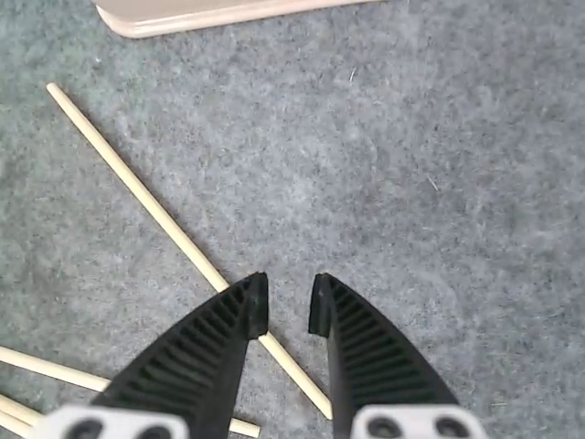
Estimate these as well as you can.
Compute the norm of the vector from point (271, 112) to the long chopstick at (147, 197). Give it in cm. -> 6.7 cm
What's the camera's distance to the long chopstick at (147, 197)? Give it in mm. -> 184 mm
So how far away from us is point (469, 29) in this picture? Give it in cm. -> 17.4 cm
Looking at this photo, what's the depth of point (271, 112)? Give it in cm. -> 18.1 cm
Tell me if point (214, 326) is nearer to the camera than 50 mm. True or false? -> False
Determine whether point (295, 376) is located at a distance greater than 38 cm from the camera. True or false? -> False
